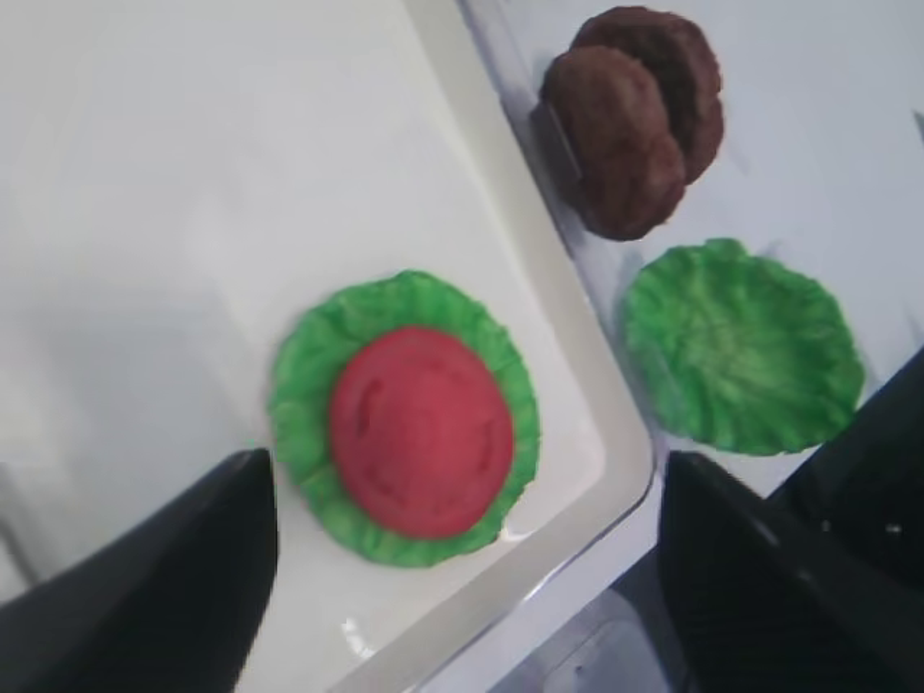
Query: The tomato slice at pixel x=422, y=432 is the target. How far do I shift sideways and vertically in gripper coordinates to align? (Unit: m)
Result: Move the gripper 0.015 m to the left and 0.062 m down.
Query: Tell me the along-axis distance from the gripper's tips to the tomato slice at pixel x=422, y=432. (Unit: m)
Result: 0.119 m or so.
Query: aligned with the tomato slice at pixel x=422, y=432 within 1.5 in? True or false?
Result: false
